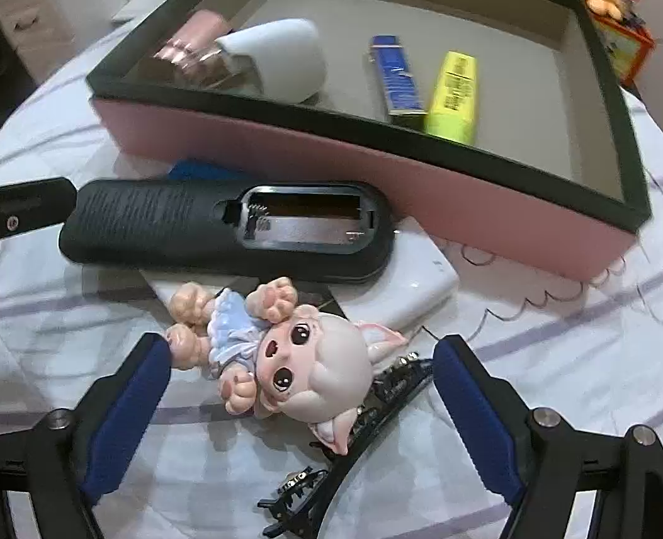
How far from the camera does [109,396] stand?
77 mm

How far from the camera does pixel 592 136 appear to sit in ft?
0.601

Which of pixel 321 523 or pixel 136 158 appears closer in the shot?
pixel 321 523

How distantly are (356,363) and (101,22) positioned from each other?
1157 mm

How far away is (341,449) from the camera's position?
0.125 meters

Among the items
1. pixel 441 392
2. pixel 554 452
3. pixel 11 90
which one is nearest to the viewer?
pixel 554 452

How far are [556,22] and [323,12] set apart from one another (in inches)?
7.91

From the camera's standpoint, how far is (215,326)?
128mm

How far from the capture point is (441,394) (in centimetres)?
11.0

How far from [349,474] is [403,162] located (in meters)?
0.123

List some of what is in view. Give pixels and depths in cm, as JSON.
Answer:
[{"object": "white slab", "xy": [419, 289], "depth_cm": 15.2}, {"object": "dark hair clip", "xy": [356, 449], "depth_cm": 13.4}, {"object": "small doll", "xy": [283, 355], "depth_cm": 12.5}, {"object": "black remote", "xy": [220, 235], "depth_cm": 14.7}, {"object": "yellow highlighter", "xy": [453, 94], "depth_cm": 19.9}]

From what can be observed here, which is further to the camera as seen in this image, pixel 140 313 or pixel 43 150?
pixel 43 150

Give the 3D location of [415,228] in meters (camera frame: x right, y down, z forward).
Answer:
(0.036, -0.017, 0.161)

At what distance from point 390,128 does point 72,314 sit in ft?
0.562

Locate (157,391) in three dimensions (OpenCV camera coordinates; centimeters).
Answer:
(-4.9, 3.6, 9.9)

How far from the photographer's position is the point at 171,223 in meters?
0.150

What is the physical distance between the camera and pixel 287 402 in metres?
0.123

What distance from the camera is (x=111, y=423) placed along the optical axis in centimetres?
7.1
